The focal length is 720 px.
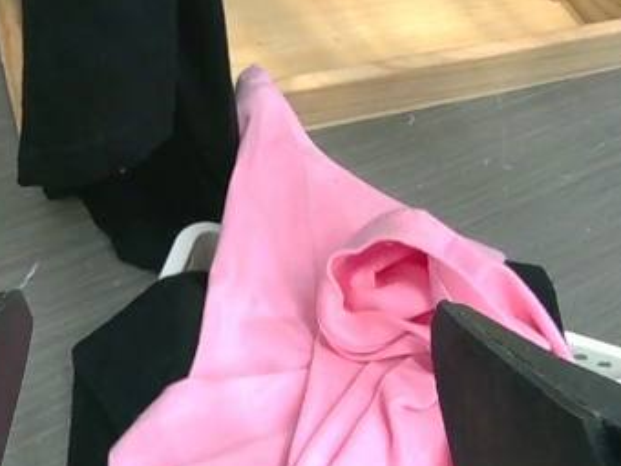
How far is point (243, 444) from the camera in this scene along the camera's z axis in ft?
0.909

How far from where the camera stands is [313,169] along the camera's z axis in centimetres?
40.8

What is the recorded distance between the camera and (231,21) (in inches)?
25.67

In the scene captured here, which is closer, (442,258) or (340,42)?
(442,258)

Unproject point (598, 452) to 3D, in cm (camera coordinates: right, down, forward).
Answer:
(3.3, 2.5, 8.5)

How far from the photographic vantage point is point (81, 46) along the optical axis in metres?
0.252

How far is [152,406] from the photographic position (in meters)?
0.289

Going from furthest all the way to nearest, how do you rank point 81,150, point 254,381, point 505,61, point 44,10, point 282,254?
point 505,61 > point 282,254 > point 254,381 > point 81,150 > point 44,10

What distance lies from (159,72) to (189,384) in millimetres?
132

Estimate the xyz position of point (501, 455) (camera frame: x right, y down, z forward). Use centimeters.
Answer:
(2.9, 3.5, 11.4)

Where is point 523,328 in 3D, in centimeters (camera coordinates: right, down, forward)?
(8.7, 3.9, 30.6)

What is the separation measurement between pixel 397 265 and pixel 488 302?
45 mm

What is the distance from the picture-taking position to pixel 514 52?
2.050 ft

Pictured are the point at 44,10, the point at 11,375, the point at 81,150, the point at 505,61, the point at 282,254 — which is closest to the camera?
the point at 11,375

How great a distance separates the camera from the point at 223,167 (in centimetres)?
38.6

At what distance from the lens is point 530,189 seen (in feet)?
1.997

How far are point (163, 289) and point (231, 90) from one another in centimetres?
10.4

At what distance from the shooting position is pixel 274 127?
409 millimetres

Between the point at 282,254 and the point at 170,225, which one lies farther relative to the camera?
the point at 170,225

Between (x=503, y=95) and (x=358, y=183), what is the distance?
0.952ft

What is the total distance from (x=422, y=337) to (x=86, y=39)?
0.604ft

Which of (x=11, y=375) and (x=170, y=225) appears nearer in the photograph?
(x=11, y=375)

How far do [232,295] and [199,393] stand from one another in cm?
5.5
